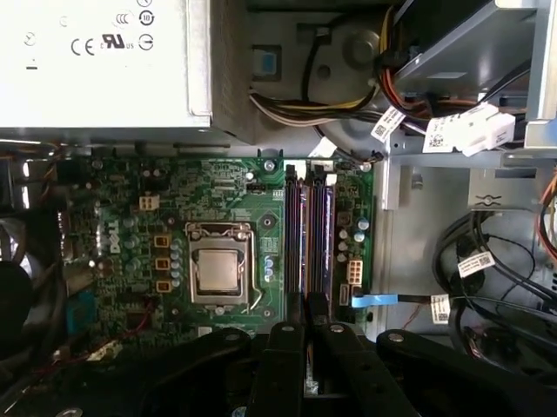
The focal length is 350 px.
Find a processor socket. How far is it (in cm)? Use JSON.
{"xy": [221, 249], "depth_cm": 26.6}
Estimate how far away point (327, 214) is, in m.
0.244
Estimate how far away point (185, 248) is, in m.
0.269
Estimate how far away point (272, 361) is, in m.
0.092
